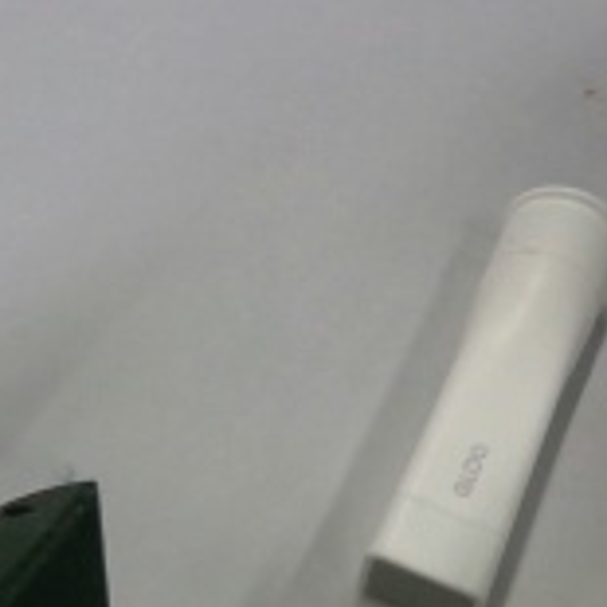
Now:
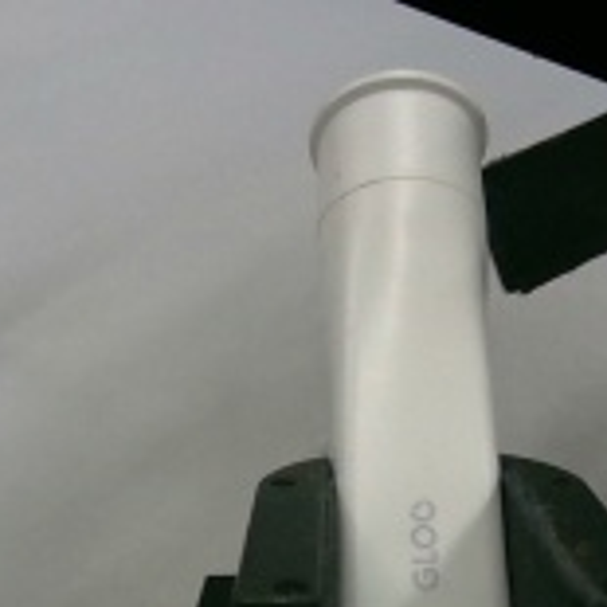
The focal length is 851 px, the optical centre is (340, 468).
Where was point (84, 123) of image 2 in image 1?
[70, 38]
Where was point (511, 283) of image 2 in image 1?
moved
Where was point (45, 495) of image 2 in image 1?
out of view
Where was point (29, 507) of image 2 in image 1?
out of view
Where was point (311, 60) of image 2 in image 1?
out of view
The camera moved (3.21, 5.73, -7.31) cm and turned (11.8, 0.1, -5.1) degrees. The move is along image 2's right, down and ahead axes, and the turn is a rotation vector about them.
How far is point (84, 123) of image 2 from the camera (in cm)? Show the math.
Same point in image 1: (70, 38)
Lens distortion: small
Corrected for the turn = (70, 38) rotated by (-11.8, -0.1, 5.1) degrees = (118, 220)
Disparity in y = 220 - 123 = 97 px
Pixels from centre = 220 - 468 = -248 px
Depth = (focal length * move down - pixels from centre * move ahead) / disparity = (851 * 5.73 - (-248) * (-7.31)) / 97 = (4876.23 - 1812.88) / 97 = 3063.35 / 97 = 31.6 cm
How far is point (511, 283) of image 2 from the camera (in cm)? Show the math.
Same point in image 1: it moved, so can't triangulate
Estimated depth ~ 16.5 cm
